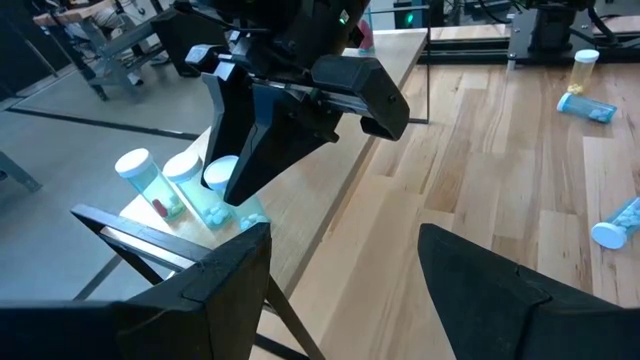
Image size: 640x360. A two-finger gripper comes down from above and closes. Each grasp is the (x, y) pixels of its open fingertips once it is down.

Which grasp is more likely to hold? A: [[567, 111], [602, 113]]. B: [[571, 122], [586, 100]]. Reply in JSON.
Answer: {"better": "B", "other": "too_narrow"}

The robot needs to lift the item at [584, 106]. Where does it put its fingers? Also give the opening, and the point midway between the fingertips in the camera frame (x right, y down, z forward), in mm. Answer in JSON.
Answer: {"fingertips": [[551, 106], [621, 119]], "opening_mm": 82, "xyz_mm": [372, -99, 455]}

